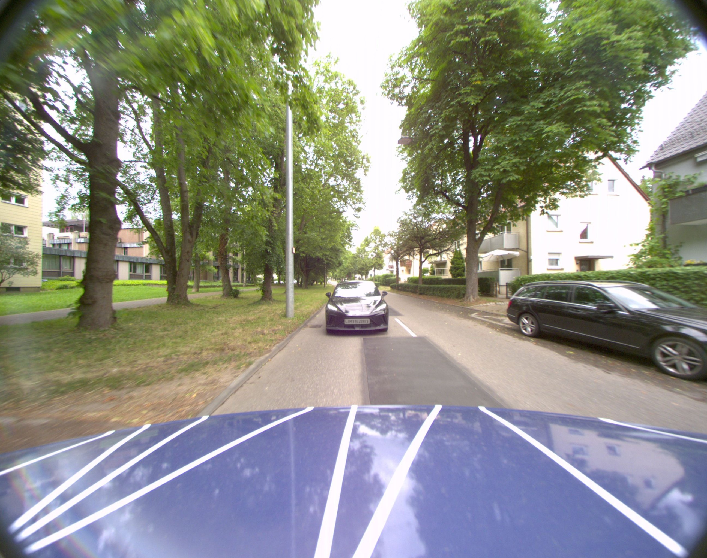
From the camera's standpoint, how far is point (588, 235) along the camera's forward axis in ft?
66.8

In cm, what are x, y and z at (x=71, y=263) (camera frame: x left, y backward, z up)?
(3194, -2799, 209)

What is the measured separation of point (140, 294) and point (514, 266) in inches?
1237

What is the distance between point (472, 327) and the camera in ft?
28.0

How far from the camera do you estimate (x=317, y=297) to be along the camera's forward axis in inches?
806

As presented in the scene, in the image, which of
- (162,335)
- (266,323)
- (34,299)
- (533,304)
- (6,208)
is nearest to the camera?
(533,304)

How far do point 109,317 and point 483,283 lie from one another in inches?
831

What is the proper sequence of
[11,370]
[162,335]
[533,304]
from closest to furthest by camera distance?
[11,370]
[533,304]
[162,335]

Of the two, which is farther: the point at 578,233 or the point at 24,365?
the point at 578,233

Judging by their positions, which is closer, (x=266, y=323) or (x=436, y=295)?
(x=266, y=323)

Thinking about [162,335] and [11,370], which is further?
[162,335]

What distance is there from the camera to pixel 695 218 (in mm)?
9469

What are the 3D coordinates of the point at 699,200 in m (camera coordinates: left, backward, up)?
(-13.03, -9.39, 3.06)

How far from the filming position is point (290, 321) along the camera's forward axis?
8.88 meters

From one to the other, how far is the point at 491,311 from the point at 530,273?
9.44 meters

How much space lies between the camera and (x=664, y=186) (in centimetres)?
1071

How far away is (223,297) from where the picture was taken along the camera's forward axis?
18.0 metres

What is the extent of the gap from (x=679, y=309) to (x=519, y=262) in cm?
1663

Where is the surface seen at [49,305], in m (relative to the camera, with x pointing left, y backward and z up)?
(16.70, -13.60, -1.28)

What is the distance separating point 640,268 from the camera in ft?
34.9

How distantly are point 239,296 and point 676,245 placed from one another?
26526 millimetres

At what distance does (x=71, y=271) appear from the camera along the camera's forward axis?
27.7 m

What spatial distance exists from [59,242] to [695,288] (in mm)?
61906
